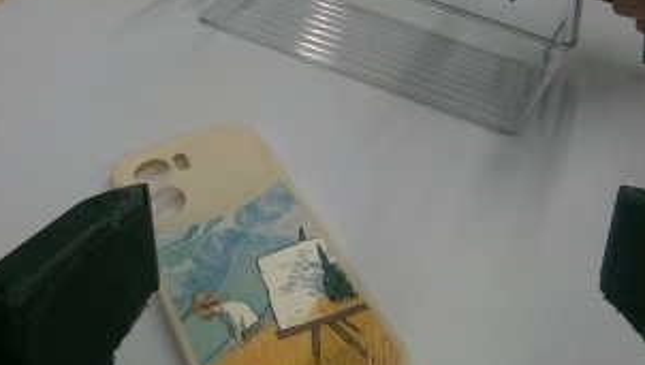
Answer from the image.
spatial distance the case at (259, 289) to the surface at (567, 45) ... 210 mm.
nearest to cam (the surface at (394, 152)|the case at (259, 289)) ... The case at (259, 289).
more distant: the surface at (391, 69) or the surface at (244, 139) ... The surface at (391, 69).
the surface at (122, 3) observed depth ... 359 mm.
